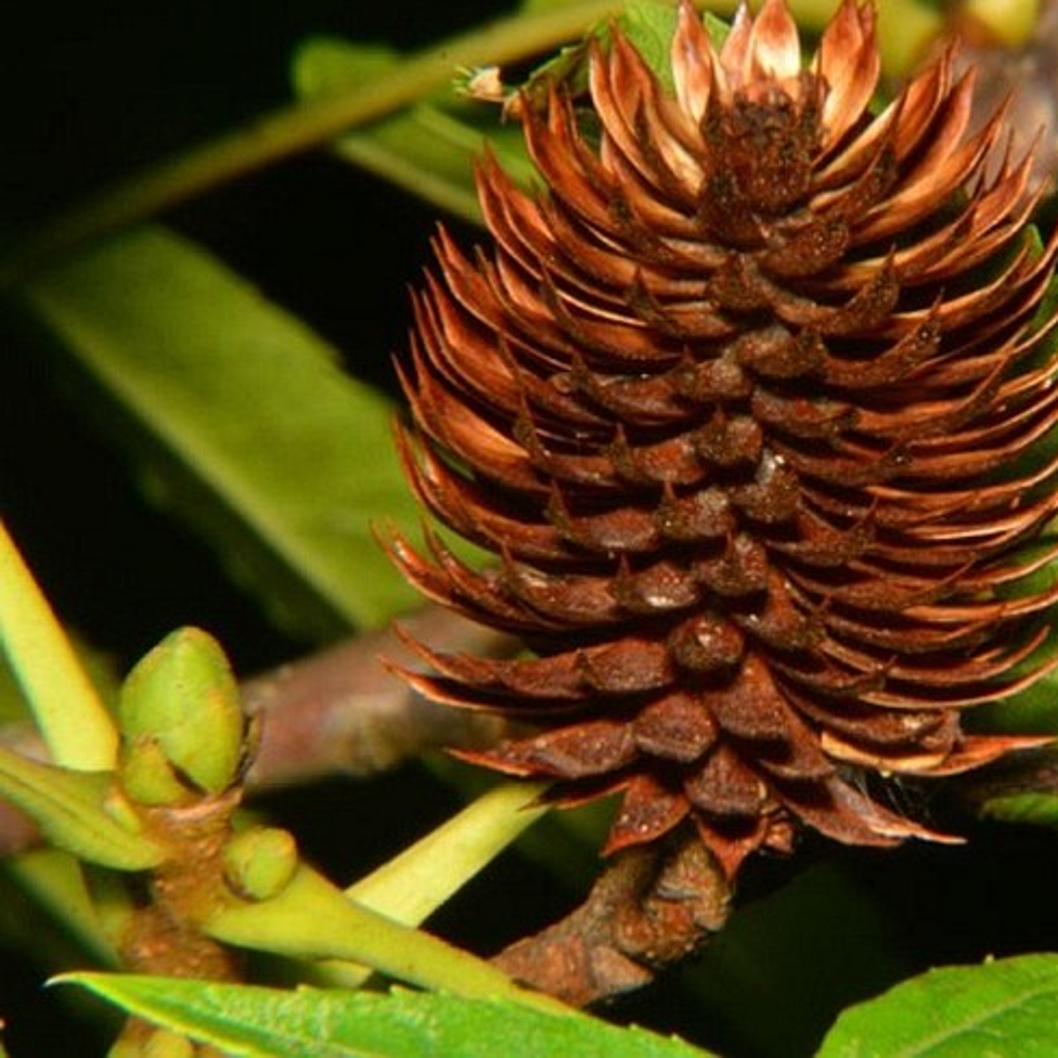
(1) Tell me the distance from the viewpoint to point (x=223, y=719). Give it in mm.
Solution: 132 millimetres
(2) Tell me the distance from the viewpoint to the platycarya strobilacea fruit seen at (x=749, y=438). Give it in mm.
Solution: 134 millimetres
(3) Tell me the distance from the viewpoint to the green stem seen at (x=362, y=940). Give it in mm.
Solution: 128 millimetres
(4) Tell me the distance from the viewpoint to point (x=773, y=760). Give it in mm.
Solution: 137 millimetres
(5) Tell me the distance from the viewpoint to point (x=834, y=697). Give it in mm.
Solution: 137 millimetres
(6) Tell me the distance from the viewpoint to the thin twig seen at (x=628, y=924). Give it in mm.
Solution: 141 millimetres
